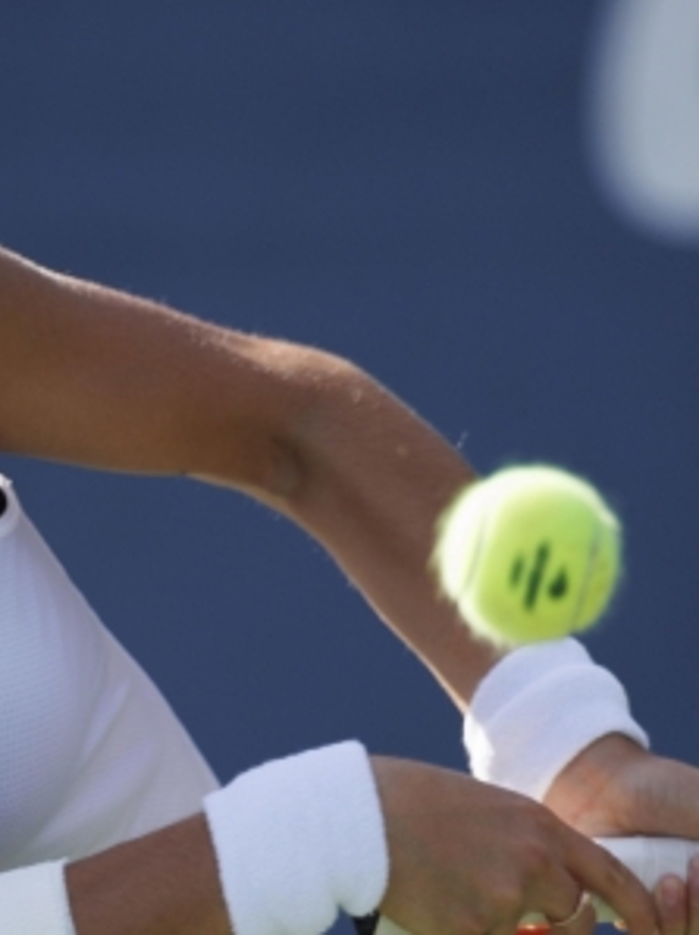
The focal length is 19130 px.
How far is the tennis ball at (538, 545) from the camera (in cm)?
811.5
